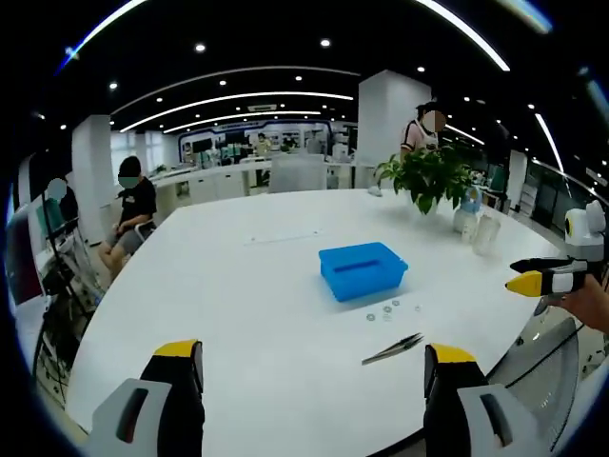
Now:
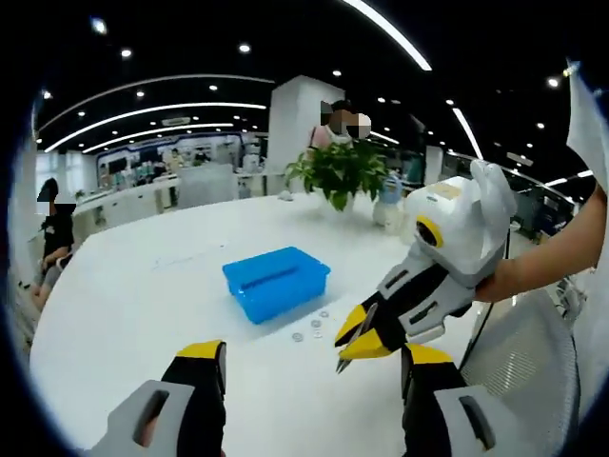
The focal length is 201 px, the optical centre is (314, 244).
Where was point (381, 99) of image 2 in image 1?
[467, 98]
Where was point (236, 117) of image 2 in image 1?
[324, 106]
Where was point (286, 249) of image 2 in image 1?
[374, 244]
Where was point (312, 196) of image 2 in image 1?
[400, 194]
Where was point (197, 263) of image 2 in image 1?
[292, 244]
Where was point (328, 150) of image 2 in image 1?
[418, 154]
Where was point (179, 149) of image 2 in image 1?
[266, 133]
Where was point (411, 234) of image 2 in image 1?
[486, 245]
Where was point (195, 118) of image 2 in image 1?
[282, 105]
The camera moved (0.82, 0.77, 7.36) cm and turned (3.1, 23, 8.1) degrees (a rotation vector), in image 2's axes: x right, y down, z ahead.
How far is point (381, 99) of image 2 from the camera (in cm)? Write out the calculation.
Same point in image 1: (467, 98)
Lens distortion: too large to triangulate
Depth by eye ~ 302.8 cm
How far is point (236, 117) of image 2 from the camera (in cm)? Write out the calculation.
Same point in image 1: (324, 106)
Lens distortion: too large to triangulate
Depth by eye ~ 418.4 cm
